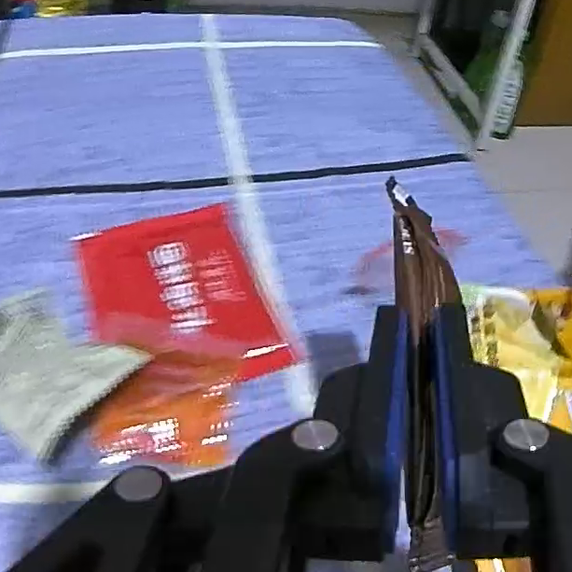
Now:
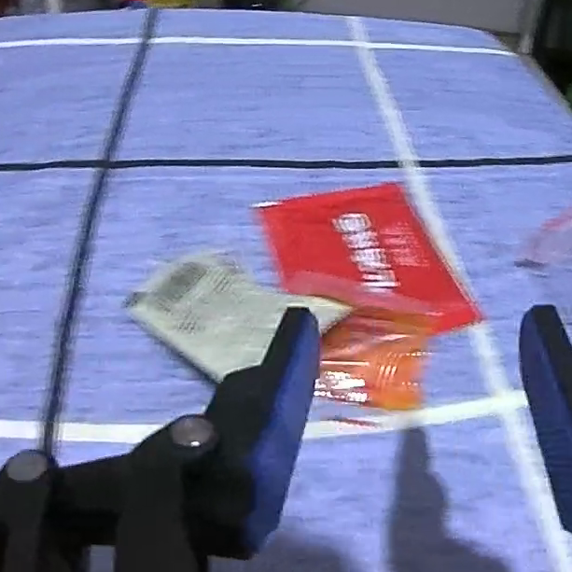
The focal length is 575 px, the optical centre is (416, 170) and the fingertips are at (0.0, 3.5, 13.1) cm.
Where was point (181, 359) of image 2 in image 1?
out of view
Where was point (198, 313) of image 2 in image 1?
[0, 366]
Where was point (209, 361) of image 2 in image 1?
[9, 420]
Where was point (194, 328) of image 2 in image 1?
out of view
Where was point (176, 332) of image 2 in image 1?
out of view
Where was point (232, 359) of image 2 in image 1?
[26, 419]
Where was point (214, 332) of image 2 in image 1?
[13, 388]
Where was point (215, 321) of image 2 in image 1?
[14, 376]
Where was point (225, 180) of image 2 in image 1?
[51, 211]
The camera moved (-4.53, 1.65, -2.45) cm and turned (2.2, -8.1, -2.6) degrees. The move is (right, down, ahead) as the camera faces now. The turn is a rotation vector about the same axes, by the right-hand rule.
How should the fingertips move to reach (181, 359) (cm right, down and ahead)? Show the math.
Same point in image 1: out of view, so can't triangulate
Depth ≈ 19.2 cm
Right of the camera ≈ -8.7 cm
Down from the camera ≈ 7.0 cm
From the fingertips = (right, down, depth) - fingertips = (-8.7, 7.0, 19.2) - (0.0, 3.5, 13.1) = (-8.7, 3.5, 6.1) cm
If I closed now, would that point be between the fingertips? no
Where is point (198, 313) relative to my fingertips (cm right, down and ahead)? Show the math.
Same point in image 1: (0, 366)
Lens distortion: too large to triangulate
Depth ≈ 19.2 cm
Right of the camera ≈ -7.8 cm
Down from the camera ≈ 5.1 cm
From the fingertips = (right, down, depth) - fingertips = (-7.8, 5.1, 19.2) - (0.0, 3.5, 13.1) = (-7.8, 1.6, 6.1) cm
If I closed now, would that point be between the fingertips? no
